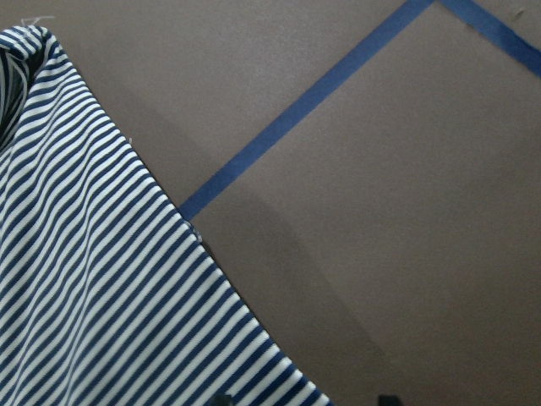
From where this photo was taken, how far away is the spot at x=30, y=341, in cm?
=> Its depth is about 18 cm.
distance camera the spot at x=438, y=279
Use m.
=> The spot at x=438, y=279 sits about 0.16 m away.
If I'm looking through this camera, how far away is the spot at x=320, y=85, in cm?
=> 19 cm from the camera.
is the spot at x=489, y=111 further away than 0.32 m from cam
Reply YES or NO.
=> NO
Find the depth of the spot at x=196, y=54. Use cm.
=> It's roughly 22 cm from the lens.
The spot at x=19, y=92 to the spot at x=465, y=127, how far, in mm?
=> About 230 mm apart.
